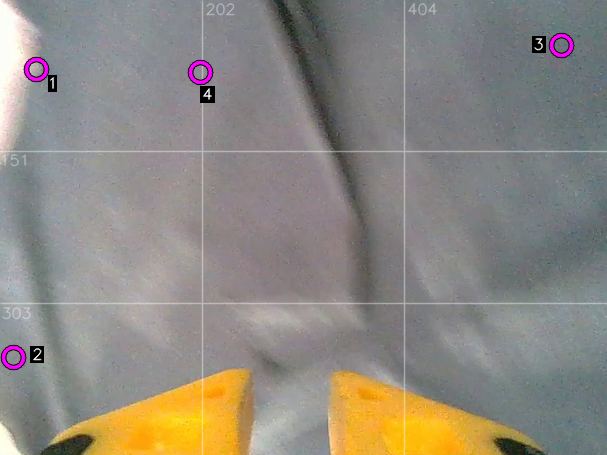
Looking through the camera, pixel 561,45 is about 147 millimetres away.
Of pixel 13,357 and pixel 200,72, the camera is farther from pixel 13,357.
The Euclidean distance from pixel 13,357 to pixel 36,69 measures 274 millimetres.
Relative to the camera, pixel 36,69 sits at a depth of 269 millimetres.
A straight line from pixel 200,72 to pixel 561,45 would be 153 millimetres long.
